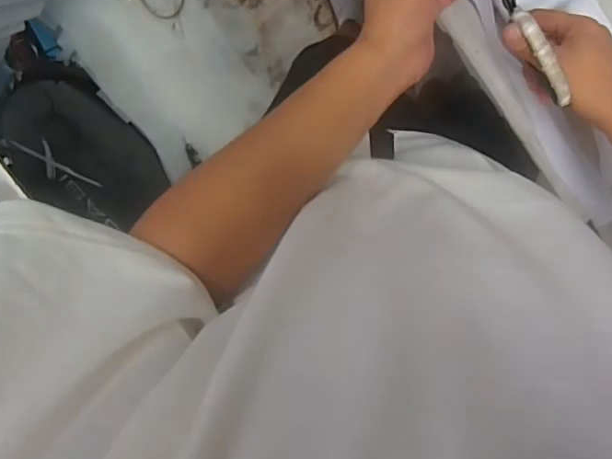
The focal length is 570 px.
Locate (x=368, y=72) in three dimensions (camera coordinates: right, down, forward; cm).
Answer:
(4.4, -11.4, 40.2)

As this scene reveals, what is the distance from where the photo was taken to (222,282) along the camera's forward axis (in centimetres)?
36.0

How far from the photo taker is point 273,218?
14.88 inches

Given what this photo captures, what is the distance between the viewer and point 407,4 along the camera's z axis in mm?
391

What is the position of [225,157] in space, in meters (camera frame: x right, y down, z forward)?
(-0.054, -0.047, 0.377)

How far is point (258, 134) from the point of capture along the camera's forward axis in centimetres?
38.3

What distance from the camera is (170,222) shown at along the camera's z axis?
14.04 inches

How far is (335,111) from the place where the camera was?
0.401m

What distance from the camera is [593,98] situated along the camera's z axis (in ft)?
1.273

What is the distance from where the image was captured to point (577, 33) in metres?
0.398

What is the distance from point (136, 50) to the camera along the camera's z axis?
1321 millimetres
